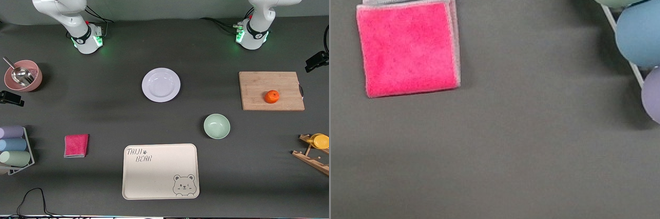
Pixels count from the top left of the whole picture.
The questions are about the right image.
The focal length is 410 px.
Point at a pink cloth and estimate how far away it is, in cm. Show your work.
Position in the image: (409, 46)
Edge pixels: (361, 49), (459, 39)
Apparent span = sqrt((459 - 361)^2 + (49 - 39)^2) = 99 px
True span ≈ 12.2 cm
Distance from the camera = focal length * true span / apparent span = 410 * 12.2 / 99 = 50.5 cm
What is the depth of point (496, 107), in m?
0.539
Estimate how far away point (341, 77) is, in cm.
53.6
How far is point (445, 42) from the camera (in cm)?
50.0
